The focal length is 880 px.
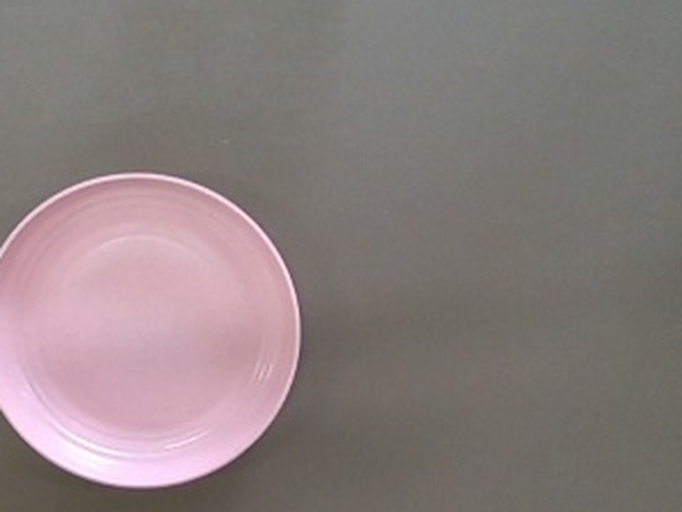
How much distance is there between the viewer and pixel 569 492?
60.5 cm

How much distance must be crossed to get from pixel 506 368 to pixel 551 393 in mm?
35

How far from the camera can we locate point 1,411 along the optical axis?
1.784 ft

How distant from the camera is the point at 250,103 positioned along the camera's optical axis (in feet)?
1.79

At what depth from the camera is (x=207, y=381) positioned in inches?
21.93

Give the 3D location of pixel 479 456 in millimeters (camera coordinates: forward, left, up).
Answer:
(593, -88, -132)

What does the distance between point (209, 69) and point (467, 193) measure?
7.05 inches

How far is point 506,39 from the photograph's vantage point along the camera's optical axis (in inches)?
22.20

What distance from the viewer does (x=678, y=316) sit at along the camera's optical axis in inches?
23.68

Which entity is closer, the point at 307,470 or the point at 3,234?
the point at 3,234

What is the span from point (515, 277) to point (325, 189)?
0.440 feet

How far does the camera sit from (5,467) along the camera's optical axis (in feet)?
1.80

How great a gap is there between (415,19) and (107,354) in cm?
28.3

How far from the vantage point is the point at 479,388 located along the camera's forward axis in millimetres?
588

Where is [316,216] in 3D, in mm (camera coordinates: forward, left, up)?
(560, 17, 25)

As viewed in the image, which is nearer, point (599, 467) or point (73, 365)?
point (73, 365)

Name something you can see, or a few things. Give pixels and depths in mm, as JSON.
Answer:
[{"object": "flat round pink plate", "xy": [139, 327], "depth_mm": 548}]
